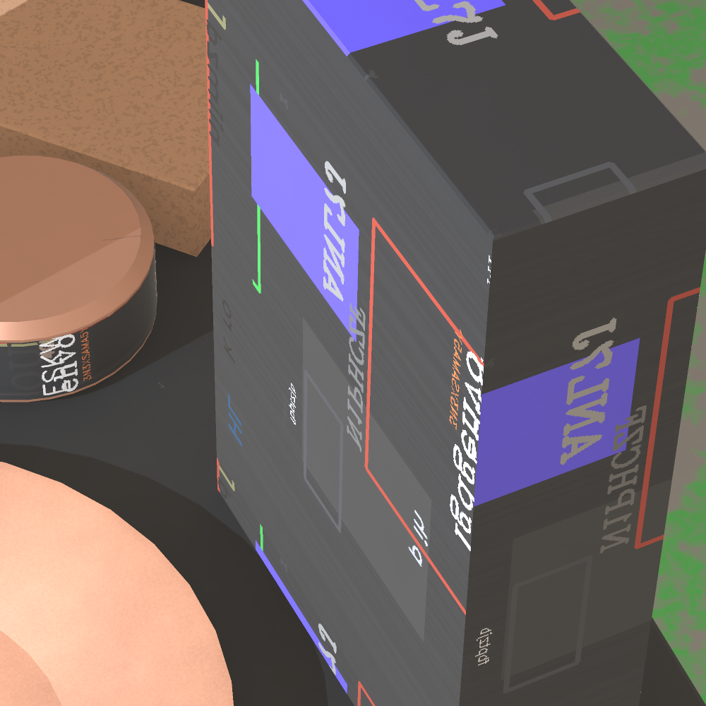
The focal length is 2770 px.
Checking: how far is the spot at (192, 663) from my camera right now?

774mm, roughly.

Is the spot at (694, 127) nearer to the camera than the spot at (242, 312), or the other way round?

Should be the spot at (242, 312).

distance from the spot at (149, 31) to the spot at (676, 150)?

Somewhere around 374mm.

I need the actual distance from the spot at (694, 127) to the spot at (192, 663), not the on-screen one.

Looks like 1386mm.

